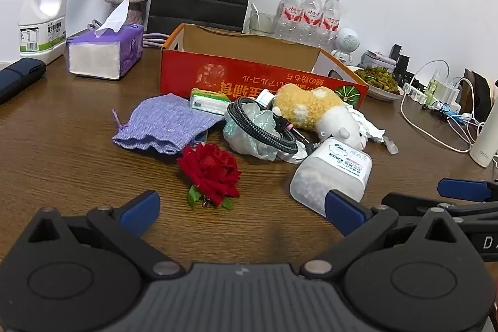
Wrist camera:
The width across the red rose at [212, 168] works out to 2.1 inches.
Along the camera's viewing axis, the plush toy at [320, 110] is 13.3 inches out.
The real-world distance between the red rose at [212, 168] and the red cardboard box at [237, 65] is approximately 7.4 inches.
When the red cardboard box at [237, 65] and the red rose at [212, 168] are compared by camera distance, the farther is the red cardboard box.
